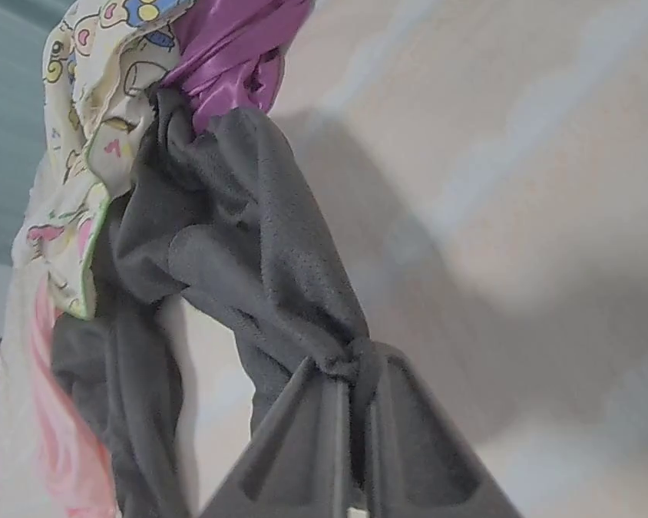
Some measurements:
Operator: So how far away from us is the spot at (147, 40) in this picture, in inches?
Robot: 7.0 in.
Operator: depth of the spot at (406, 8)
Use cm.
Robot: 14.1 cm.
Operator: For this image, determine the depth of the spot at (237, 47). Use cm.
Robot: 18.5 cm.
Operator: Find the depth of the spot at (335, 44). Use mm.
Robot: 171 mm.
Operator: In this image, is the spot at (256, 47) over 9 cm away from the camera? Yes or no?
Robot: Yes.
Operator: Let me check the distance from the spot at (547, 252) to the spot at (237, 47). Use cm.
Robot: 17.5 cm.
